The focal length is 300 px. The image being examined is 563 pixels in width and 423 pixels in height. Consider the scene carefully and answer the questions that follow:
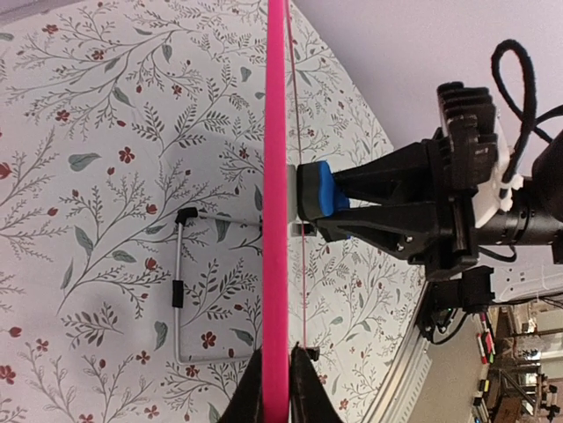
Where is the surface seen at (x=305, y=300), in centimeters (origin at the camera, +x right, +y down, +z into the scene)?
(3.3, 11.4, 35.7)

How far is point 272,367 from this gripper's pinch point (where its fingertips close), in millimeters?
32

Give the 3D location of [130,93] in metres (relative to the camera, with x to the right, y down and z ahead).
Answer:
(-0.163, -0.124, 0.286)

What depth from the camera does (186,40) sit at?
0.351m

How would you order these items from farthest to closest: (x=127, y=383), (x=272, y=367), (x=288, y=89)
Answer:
(x=288, y=89), (x=127, y=383), (x=272, y=367)

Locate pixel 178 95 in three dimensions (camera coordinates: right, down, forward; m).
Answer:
(-0.118, -0.131, 0.323)

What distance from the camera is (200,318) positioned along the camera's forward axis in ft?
0.895

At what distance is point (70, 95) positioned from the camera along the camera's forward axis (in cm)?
24.2

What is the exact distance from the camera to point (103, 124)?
0.261m

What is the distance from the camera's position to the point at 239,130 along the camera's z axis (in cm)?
36.6

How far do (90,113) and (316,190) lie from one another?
9.49 inches

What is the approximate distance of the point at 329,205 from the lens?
0.187 m

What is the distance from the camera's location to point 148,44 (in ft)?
1.027

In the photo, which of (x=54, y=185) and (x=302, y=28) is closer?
(x=54, y=185)

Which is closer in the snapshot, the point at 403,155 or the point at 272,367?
the point at 272,367

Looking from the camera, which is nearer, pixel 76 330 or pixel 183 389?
pixel 76 330

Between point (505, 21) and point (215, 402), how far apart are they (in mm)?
730

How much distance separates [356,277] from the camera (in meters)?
0.427

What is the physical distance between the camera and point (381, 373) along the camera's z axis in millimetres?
408

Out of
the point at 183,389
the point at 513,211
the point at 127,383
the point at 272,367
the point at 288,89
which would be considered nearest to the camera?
the point at 272,367

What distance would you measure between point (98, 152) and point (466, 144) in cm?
29.3

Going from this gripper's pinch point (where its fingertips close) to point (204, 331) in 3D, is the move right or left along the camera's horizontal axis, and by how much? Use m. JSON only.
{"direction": "left", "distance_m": 0.073}

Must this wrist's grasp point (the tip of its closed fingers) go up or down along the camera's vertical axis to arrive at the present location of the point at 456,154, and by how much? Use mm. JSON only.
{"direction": "up", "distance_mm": 75}

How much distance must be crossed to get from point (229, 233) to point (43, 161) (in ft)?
0.674

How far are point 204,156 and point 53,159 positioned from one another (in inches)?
6.45

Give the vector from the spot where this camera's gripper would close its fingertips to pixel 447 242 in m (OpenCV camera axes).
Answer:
(0.108, -0.029, 0.077)

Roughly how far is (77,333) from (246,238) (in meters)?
0.202
